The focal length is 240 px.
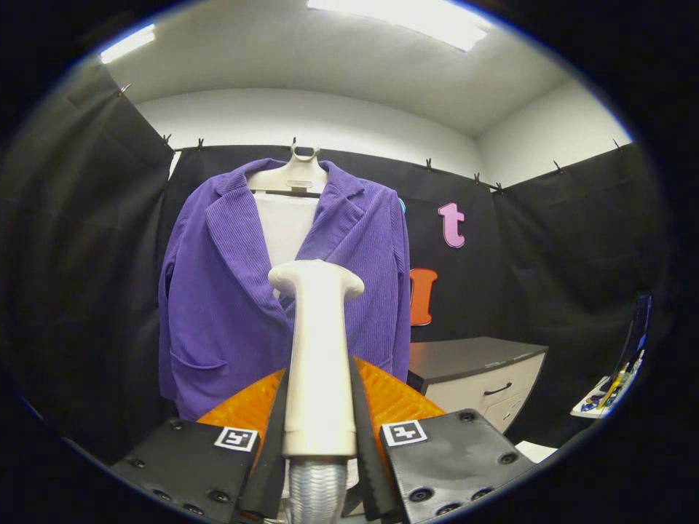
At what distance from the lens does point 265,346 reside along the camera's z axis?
30.6 centimetres

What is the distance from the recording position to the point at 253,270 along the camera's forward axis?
0.329 meters

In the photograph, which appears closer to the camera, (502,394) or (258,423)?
(258,423)

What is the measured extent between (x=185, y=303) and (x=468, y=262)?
135.1 cm

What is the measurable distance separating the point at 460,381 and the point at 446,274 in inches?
35.08

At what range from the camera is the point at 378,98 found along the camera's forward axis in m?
2.081

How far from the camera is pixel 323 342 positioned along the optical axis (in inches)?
4.81

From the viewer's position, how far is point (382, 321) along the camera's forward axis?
1.207 feet

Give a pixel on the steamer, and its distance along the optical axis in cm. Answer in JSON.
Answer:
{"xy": [318, 349], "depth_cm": 11.8}

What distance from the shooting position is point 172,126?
1414 millimetres

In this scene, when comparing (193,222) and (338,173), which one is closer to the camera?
(193,222)

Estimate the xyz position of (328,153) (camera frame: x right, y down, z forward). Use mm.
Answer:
(-104, -733, 1262)

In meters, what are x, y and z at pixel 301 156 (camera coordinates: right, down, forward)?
(-0.093, -0.255, 0.449)

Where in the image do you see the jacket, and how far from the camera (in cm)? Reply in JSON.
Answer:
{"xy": [228, 291], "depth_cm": 31.8}

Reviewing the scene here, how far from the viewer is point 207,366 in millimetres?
276

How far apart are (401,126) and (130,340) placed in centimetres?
291.9

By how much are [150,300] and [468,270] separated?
1.668 meters

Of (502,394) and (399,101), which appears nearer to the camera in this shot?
(502,394)

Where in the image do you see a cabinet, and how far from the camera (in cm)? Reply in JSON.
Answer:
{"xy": [480, 375], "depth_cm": 42.4}

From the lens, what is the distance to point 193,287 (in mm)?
308
